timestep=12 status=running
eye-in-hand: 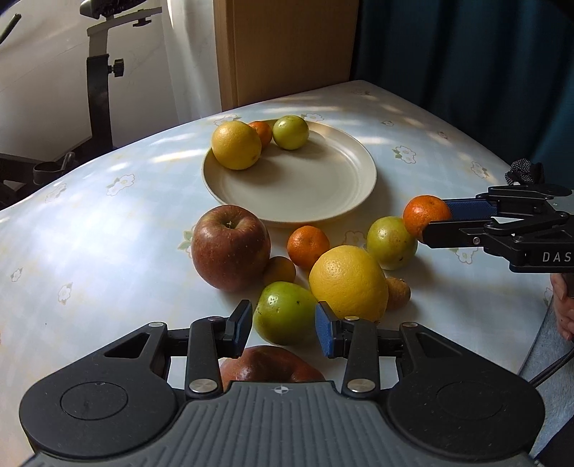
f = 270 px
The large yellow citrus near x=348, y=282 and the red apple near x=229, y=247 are eight centimetres apart.
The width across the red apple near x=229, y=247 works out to six centimetres.
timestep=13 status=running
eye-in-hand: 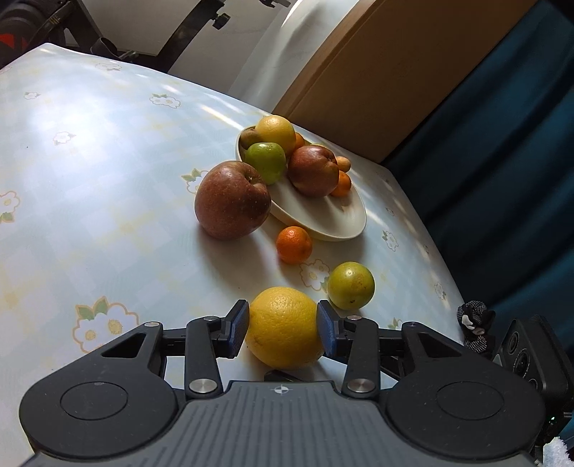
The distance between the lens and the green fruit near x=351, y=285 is twenty-four centimetres.
